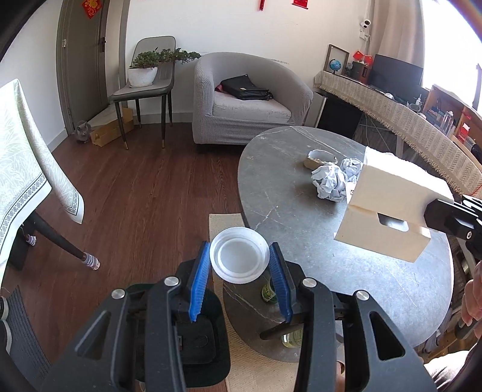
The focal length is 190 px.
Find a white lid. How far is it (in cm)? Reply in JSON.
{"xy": [239, 259], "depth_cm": 12.1}
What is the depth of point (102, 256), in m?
0.59
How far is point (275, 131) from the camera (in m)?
0.35
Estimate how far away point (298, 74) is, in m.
1.33
